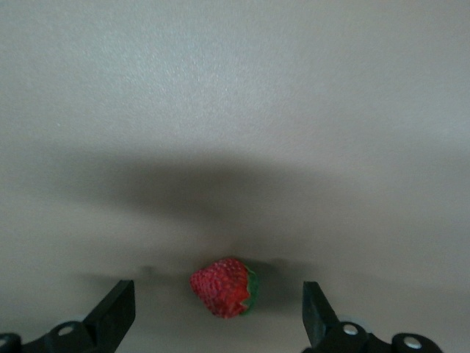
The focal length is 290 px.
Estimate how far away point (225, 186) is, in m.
0.16
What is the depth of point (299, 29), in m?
0.15
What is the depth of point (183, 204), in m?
0.16
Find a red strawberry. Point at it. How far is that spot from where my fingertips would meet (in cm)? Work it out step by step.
Where the fingertips would meet: at (219, 287), depth ≈ 16.4 cm
Red strawberry: at (225, 284), depth ≈ 14.8 cm
Forward = object depth - fingertip depth = 14.8 - 16.4 = -1.6 cm
Right of the fingertips ≈ 0.4 cm
Down from the fingertips ≈ -0.8 cm
Straight-line distance = √(forward² + right² + down²) = √((-1.6)² + 0.4² + (-0.8)²) = 1.8 cm
